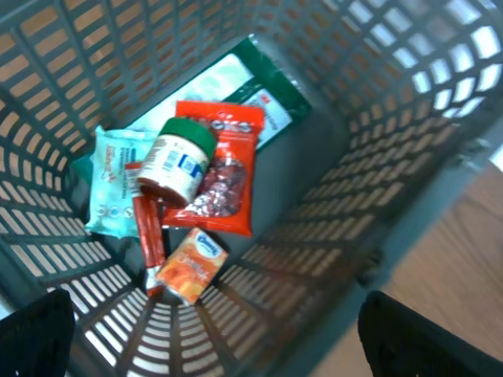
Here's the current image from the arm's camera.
L/R of the jar w.r.t. gripper = Left.
end effector lateral offset to the small orange packet at (194, 263) = 0.023 metres left.
remaining stroke from fingertips to the jar = 0.266 metres.
